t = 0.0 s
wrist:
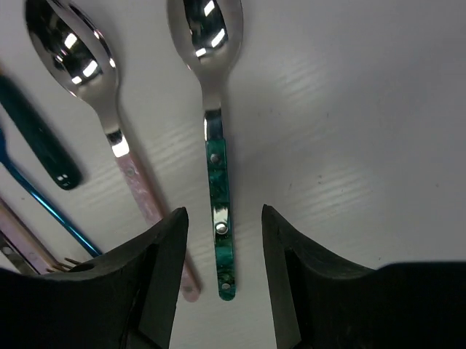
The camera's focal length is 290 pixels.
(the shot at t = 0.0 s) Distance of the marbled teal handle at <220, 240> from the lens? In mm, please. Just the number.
190

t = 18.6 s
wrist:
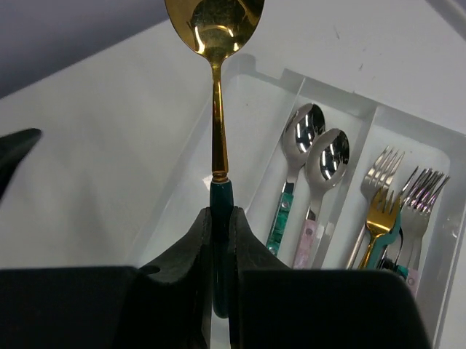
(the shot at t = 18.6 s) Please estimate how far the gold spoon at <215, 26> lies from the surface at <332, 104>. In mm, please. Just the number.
227

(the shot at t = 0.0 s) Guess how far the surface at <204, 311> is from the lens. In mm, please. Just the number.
216

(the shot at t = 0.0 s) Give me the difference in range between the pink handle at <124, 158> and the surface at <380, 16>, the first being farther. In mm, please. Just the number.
29

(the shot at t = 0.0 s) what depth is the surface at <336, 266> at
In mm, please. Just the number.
72

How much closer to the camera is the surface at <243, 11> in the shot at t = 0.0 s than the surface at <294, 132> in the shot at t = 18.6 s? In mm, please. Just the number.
130

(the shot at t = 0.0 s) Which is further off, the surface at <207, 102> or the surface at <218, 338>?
surface at <218, 338>

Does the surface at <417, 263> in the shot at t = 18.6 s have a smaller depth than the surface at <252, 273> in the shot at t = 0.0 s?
no

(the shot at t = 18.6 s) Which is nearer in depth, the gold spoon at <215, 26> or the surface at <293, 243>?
gold spoon at <215, 26>

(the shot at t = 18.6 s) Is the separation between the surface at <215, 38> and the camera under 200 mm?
yes

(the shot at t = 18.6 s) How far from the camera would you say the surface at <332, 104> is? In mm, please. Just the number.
313

